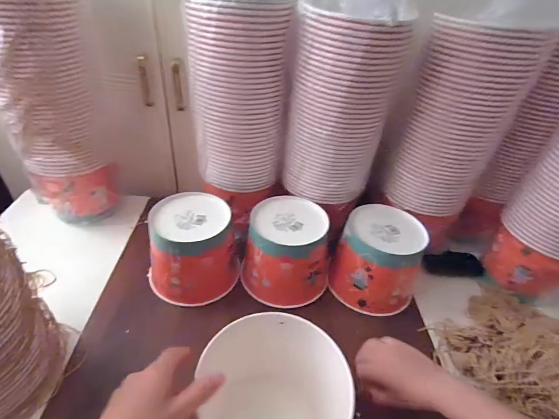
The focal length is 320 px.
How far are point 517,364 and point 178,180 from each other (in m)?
0.761

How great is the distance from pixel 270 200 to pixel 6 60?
0.449 metres

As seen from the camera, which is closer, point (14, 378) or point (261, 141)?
point (14, 378)

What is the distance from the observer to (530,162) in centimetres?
57.9

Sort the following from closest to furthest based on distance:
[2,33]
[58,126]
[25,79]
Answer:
[2,33] < [25,79] < [58,126]

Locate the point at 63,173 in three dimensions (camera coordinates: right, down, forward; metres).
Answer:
(-0.410, -0.067, 0.606)

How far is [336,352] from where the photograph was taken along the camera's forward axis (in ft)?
1.211

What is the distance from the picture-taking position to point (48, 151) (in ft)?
1.878

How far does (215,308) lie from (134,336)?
0.438 feet

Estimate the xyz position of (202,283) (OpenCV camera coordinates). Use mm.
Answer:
(-130, 125, 542)

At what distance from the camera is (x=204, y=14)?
1.452 ft

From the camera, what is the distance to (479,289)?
65.0 cm

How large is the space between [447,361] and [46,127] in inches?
30.08

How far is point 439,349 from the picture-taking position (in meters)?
0.536

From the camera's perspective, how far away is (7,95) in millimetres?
510

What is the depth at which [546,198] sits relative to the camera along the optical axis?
0.571 m

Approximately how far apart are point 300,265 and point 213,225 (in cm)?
15.7

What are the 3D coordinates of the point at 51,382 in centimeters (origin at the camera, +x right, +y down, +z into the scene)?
(-31.9, 24.2, 44.0)

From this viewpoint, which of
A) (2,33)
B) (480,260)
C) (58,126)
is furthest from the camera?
(480,260)

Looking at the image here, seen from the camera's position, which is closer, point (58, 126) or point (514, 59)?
point (514, 59)

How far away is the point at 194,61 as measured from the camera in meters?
0.491

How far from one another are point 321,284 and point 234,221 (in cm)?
20.7

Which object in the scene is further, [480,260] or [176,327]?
[480,260]
